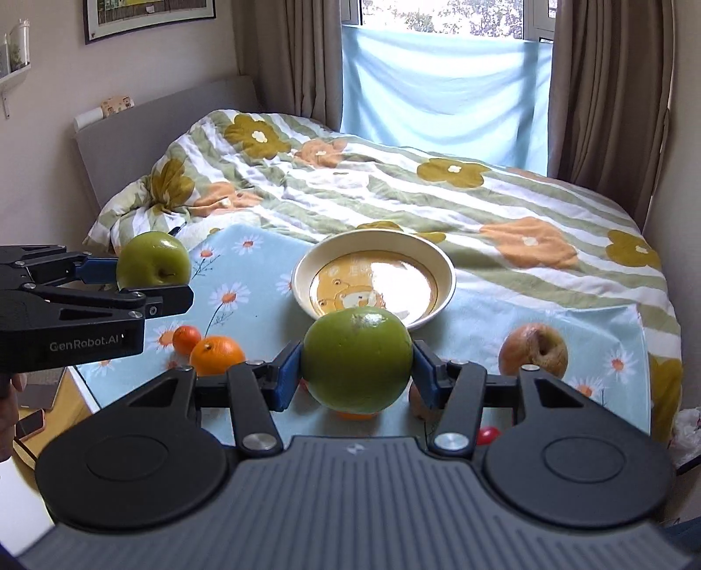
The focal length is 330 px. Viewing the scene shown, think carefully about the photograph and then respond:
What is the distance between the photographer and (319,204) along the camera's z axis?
103.1 cm

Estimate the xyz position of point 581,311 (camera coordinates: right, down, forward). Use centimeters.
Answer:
(31.8, 5.7, 37.6)

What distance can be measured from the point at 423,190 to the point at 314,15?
1.12m

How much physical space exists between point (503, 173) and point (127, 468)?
1302mm

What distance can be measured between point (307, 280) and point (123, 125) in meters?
1.26

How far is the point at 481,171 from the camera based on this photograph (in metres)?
1.12

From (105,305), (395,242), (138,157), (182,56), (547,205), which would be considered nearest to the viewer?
(105,305)

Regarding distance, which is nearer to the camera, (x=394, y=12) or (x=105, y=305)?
(x=105, y=305)

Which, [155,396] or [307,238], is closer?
[155,396]

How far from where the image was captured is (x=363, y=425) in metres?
0.28

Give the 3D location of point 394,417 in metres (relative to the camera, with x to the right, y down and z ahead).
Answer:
(0.037, 0.136, 0.281)

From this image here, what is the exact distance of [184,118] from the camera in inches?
50.61

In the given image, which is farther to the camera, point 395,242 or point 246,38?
point 246,38

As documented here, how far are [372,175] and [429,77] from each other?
28.71 inches

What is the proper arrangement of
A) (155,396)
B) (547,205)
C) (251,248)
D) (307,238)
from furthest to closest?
(547,205), (307,238), (251,248), (155,396)

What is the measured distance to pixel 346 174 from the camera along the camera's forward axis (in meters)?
1.17

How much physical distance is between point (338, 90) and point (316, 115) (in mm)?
192

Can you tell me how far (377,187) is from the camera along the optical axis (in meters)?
1.08

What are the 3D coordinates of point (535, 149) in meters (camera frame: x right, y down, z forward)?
(0.881, -0.592, 1.335)

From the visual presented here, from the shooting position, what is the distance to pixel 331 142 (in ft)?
4.72

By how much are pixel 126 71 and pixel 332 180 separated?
3.628 feet

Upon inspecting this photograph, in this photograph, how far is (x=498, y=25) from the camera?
1094 mm

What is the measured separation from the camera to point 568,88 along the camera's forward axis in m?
0.98
